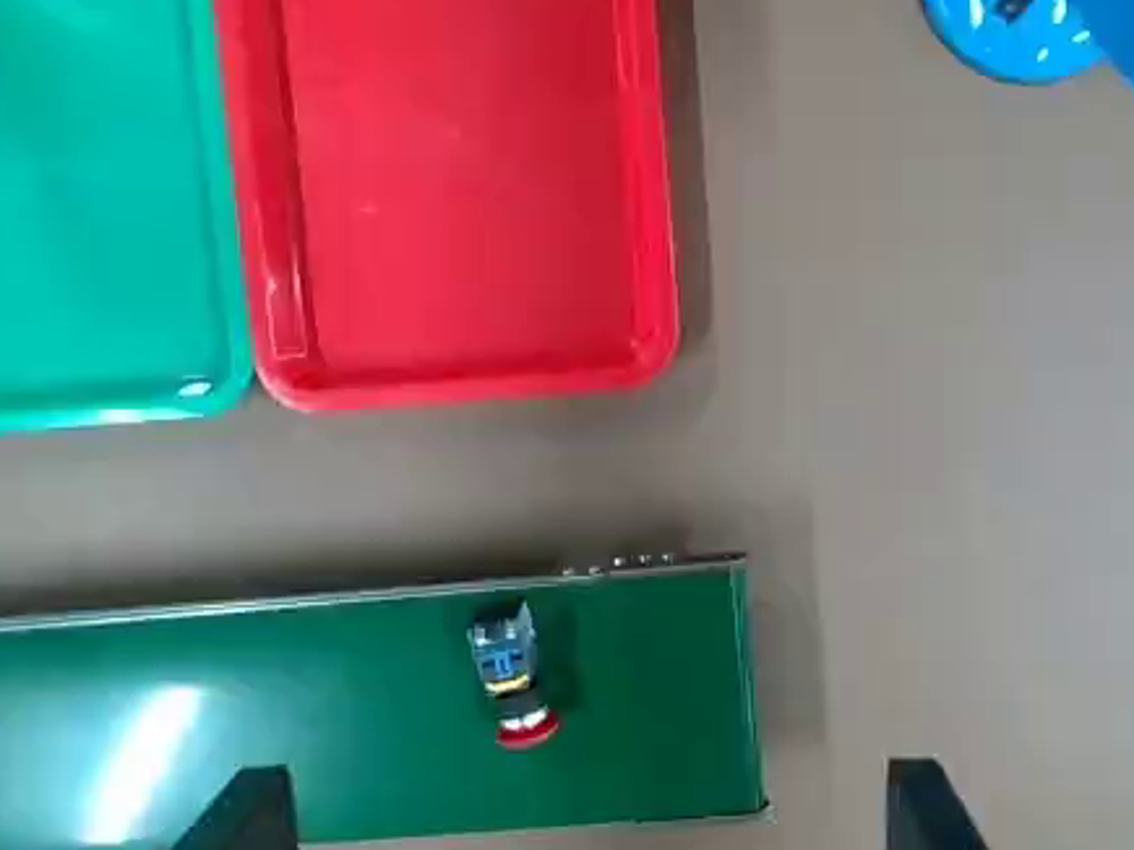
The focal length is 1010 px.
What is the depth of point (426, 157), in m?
0.635
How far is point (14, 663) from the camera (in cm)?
60.7
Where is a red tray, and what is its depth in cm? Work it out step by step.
Location: (439, 3)
Edges: (234, 138), (660, 103)
Apparent span = √((660 - 234)² + (138 - 103)²) = 427 px
Physical span ≈ 25.9 cm
Distance from the camera = focal length × physical span / apparent span = 1010 × 25.9 / 427 = 61.3 cm
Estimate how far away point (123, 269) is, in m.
0.646
